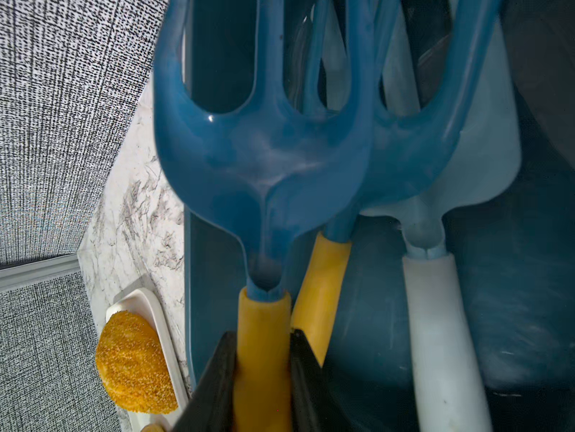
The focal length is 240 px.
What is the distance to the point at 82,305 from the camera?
54.9cm

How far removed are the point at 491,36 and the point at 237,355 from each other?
0.127 metres

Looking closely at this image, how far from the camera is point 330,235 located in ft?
0.389

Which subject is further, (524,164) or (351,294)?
(351,294)

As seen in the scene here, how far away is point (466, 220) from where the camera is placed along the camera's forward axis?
0.103 meters

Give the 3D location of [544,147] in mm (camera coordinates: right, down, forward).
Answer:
(83, -21, 88)

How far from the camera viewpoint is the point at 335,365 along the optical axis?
0.151 m

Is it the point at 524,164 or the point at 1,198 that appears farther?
the point at 1,198

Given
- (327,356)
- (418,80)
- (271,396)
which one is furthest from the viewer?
(327,356)

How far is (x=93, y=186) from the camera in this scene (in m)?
0.353

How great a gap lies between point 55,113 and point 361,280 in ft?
1.105

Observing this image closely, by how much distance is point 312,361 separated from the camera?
79mm

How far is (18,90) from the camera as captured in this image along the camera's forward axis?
0.201 meters

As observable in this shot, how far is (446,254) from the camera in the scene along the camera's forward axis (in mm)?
102

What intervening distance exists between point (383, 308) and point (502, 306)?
4.4cm

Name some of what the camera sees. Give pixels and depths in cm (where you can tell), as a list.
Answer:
- pale shovel [441, 337]: 10.1 cm
- blue rake [262, 158]
- dark teal storage box [542, 261]: 9.5 cm

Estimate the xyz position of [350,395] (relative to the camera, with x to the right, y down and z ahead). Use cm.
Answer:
(3.5, 9.6, 14.7)
